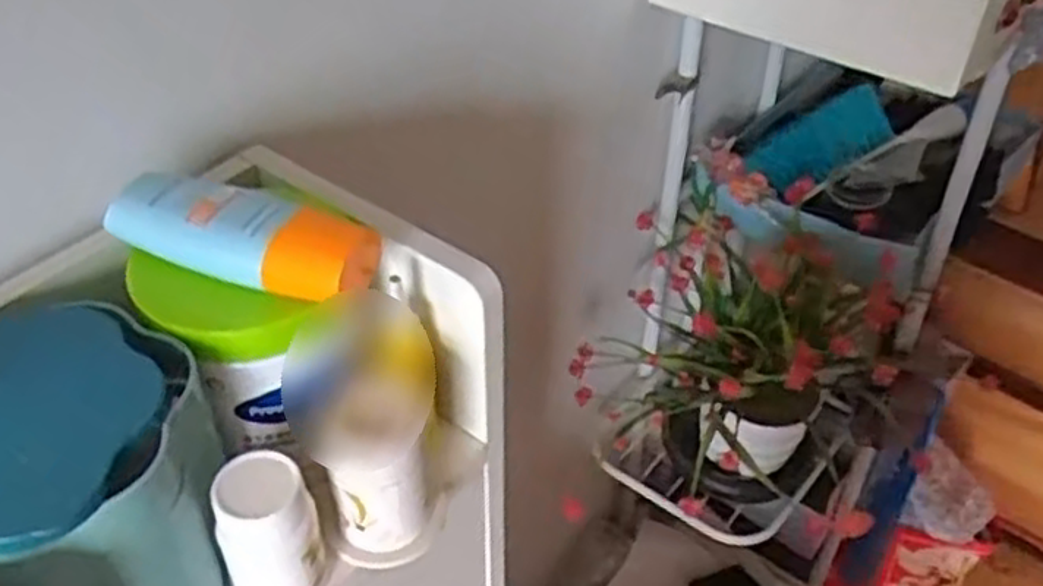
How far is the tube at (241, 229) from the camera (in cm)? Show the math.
Opposite edges: (115, 197), (372, 276)
True size ≈ 10.6 cm
Apparent size = √((372 − 115)² + (276 − 197)²) = 269 px
Focal length ≈ 960 px
Distance from the camera = focal length × true size ÷ apparent size = 960 × 10.6 ÷ 269 = 37.8 cm
